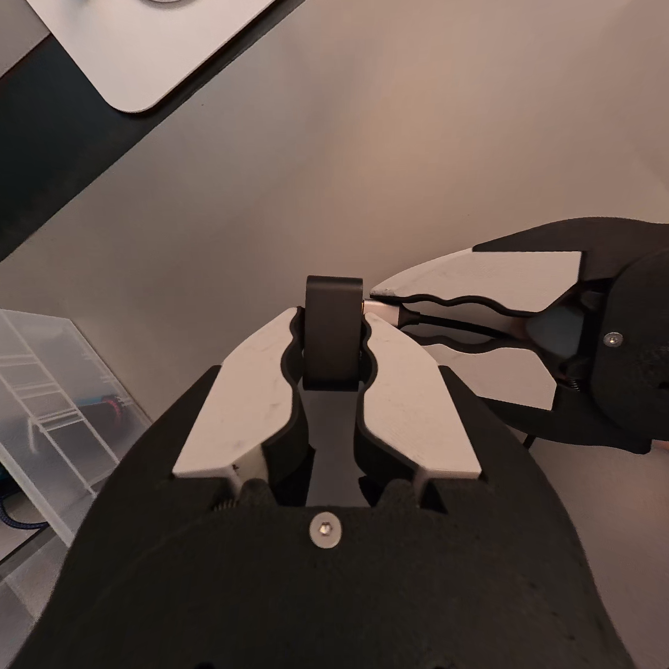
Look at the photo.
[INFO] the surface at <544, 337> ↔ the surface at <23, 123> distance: 417 millimeters.
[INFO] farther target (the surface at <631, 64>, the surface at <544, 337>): The surface at <631, 64>.
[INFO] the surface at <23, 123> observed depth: 233 millimeters.
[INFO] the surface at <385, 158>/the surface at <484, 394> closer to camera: The surface at <484, 394>.
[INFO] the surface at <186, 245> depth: 228 millimeters.
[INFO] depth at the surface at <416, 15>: 217 millimeters.
